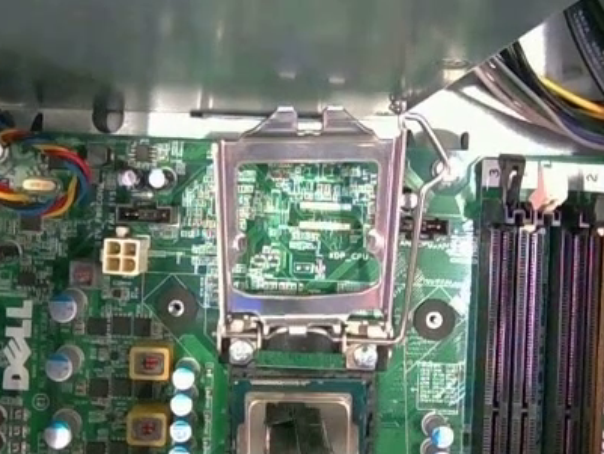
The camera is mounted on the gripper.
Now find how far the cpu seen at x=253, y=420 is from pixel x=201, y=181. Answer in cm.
Around 7 cm
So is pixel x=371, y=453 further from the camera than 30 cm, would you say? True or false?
False
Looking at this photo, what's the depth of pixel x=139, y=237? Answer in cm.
Around 17 cm
